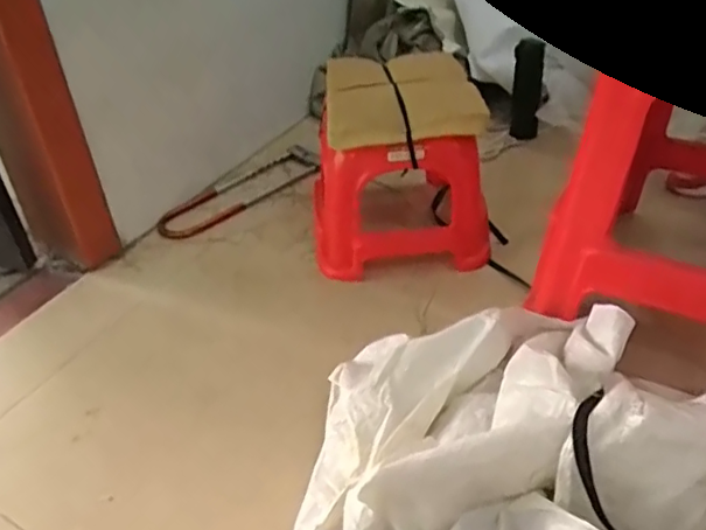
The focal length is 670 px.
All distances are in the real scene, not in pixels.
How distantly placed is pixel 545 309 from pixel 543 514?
42.7 centimetres

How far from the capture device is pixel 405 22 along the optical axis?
1566 millimetres

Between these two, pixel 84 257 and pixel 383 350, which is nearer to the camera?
pixel 383 350

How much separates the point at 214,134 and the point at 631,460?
1.18 m

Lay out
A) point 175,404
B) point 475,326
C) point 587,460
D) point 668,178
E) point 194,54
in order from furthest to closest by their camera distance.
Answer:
point 194,54 > point 668,178 > point 175,404 > point 475,326 > point 587,460

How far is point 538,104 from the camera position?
1485 mm

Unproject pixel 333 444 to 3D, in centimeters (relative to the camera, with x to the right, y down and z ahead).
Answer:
(-2.5, 22.9, 85.6)

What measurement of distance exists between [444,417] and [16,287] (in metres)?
0.83

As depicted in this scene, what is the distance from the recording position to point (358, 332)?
3.545 feet

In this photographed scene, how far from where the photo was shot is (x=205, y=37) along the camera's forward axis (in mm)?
1495

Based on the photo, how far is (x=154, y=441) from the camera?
36.83 inches

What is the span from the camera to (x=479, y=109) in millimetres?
1092

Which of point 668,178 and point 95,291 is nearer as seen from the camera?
point 95,291

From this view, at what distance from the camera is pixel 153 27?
1.31 meters

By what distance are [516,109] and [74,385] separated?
3.520 feet

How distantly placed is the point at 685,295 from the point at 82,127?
961mm

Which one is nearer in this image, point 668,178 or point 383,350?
point 383,350

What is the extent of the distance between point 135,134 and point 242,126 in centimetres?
37.3

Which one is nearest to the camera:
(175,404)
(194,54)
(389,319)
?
(175,404)

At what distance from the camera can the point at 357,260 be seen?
1121mm

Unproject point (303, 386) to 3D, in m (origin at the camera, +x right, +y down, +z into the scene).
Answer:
(-0.075, 0.187, 1.028)

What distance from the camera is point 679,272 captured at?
0.89 metres

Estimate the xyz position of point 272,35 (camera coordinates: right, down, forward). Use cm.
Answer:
(-20.7, -58.9, 171.9)
